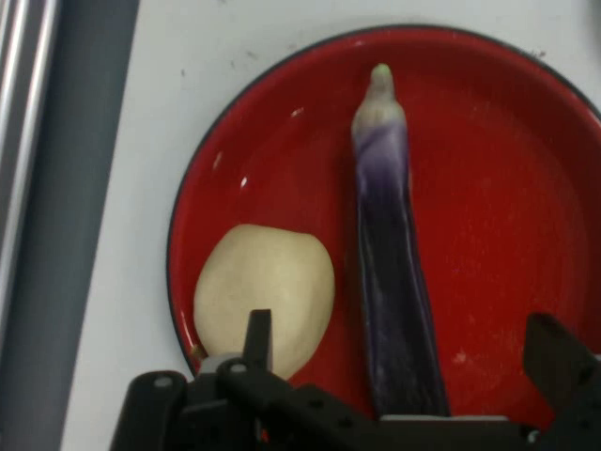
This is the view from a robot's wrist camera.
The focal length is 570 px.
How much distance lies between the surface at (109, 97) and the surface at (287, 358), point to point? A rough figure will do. roughly 21cm
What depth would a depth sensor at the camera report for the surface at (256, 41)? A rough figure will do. Somewhere near 34cm.
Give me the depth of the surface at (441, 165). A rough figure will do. Around 31cm.
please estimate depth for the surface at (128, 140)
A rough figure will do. It's about 35cm away.
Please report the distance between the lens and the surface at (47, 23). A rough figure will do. Looks like 37cm.
